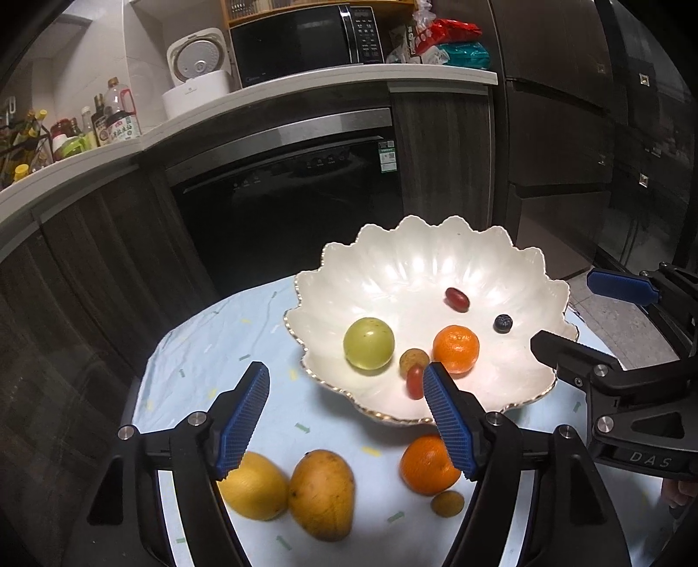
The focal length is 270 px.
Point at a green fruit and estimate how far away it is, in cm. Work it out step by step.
Pixel: (369, 339)
Edge pixels: (368, 317), (368, 370)
Apparent size = 370 − 317 = 53 px
Real size ≈ 4.8 cm
Distance = focal length × real size / apparent size = 270 × 4.8 / 53 = 24.5 cm
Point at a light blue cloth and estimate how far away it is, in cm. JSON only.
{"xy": [202, 359], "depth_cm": 30.0}
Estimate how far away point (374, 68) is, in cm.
44.6
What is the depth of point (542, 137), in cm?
53.3
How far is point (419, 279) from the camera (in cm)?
34.0
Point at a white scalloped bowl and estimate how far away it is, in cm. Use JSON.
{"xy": [393, 276], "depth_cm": 34.4}
